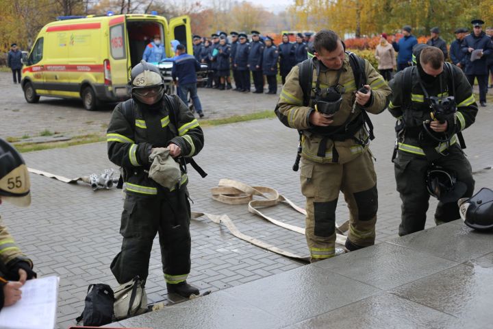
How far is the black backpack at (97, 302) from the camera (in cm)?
409.0
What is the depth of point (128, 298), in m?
4.297
